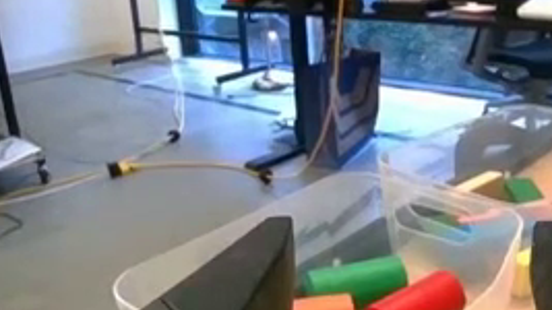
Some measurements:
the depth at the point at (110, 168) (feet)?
Close to 10.5 ft.
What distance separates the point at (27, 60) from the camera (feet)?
I'd estimate 15.5 ft.
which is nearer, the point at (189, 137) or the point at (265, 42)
It looks like the point at (189, 137) is nearer.
